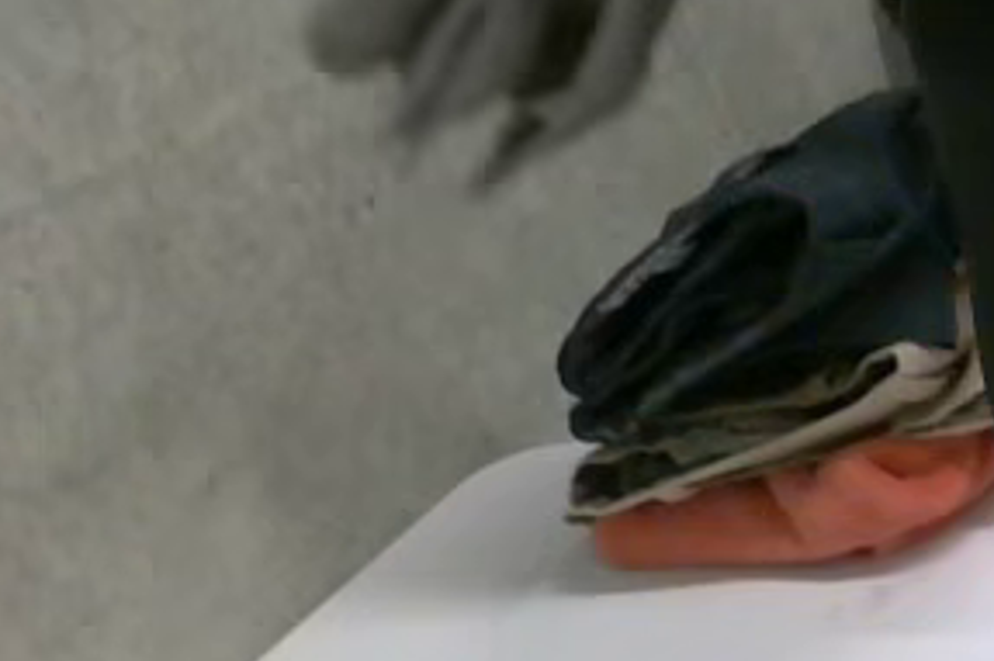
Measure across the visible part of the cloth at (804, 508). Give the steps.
True size ≈ 4.6 cm
Edges: (793, 467), (819, 564)
Size in the image = √((819 - 793)² + (564 - 467)²) = 100 px
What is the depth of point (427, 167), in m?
1.017
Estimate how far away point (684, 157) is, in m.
1.283
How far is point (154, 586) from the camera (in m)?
0.786
